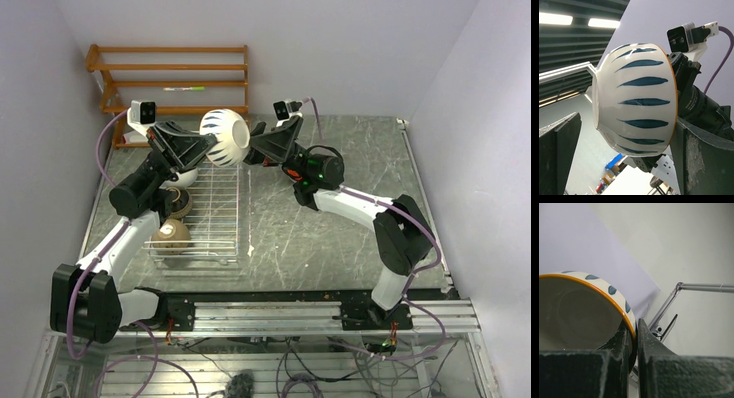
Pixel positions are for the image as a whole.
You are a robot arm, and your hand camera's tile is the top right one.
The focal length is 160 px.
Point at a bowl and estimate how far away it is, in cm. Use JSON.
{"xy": [638, 101], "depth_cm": 11.0}
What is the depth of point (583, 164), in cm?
300.8
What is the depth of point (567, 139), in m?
0.114
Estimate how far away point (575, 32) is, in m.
2.390
